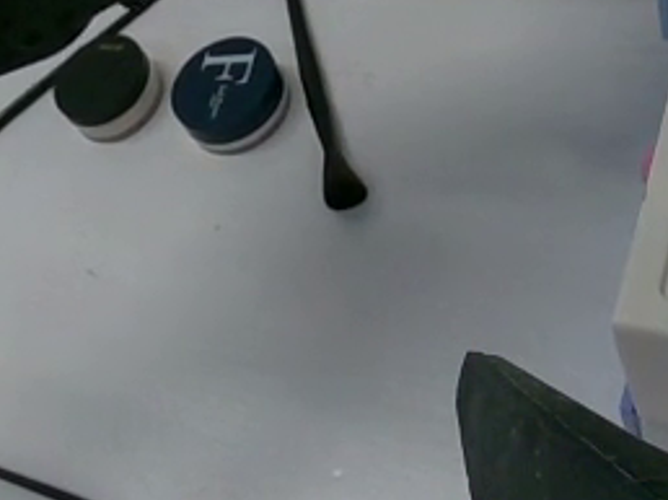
Query: If the arm must stay on the far side of the black compact near (110, 91) from the blue-topped compact near (229, 97), which side of the black compact near (110, 91) should it be on, left or right?
Result: left
Query: From the camera's view, which side of the black compact near (110, 91) should you push, left or right, to slide it away from the blue-topped compact near (229, 97)?
Result: right
